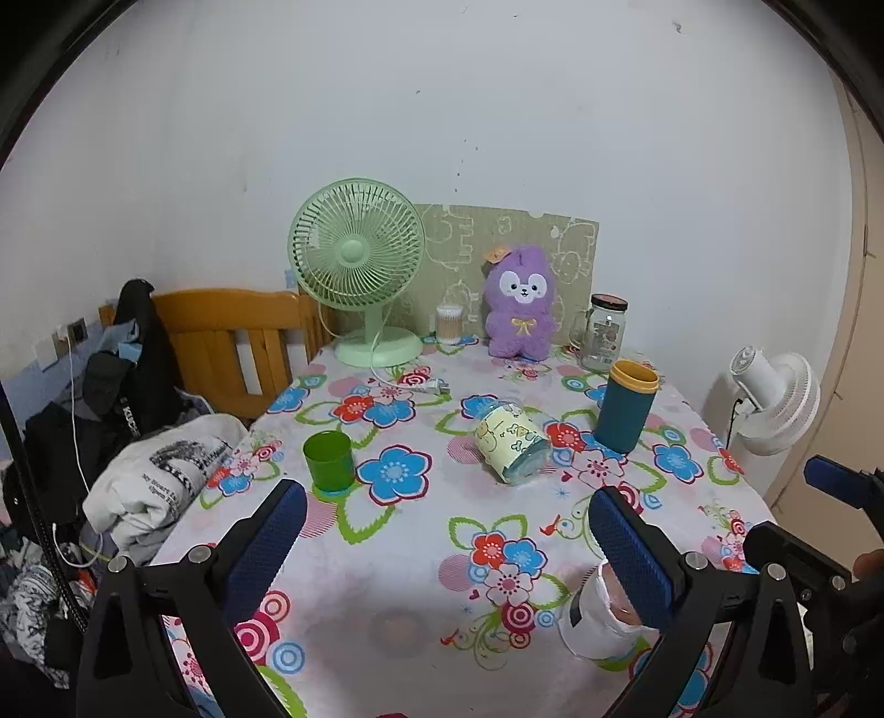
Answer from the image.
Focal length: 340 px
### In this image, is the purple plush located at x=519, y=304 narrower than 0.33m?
yes

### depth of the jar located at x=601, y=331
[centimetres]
The jar located at x=601, y=331 is at a depth of 57.4cm.

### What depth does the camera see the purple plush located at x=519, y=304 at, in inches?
The z-distance from the camera to the purple plush located at x=519, y=304 is 23.9in.

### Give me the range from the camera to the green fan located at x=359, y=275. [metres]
Along the camera's viewing axis, the green fan located at x=359, y=275 is 0.487m out.

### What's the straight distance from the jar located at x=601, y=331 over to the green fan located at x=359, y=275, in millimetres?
The jar located at x=601, y=331 and the green fan located at x=359, y=275 are 432mm apart.

